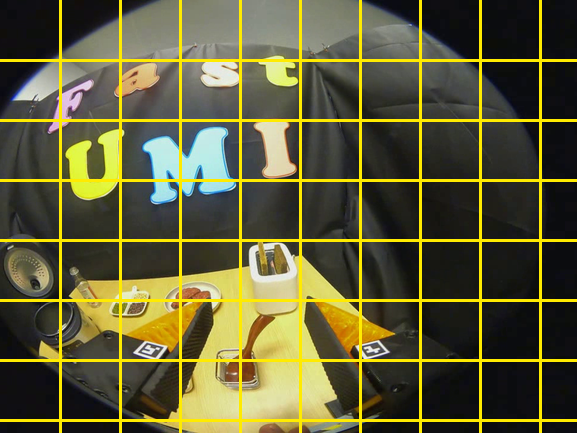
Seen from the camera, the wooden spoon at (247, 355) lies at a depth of 26 centimetres.
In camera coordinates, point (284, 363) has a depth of 32 centimetres.
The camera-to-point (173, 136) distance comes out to 61 centimetres.
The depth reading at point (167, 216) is 67 centimetres.
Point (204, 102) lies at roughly 64 centimetres from the camera.
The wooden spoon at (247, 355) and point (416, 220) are 79 centimetres apart.
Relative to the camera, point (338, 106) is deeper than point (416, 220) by 18 centimetres.
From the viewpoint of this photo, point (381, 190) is 81 centimetres away.
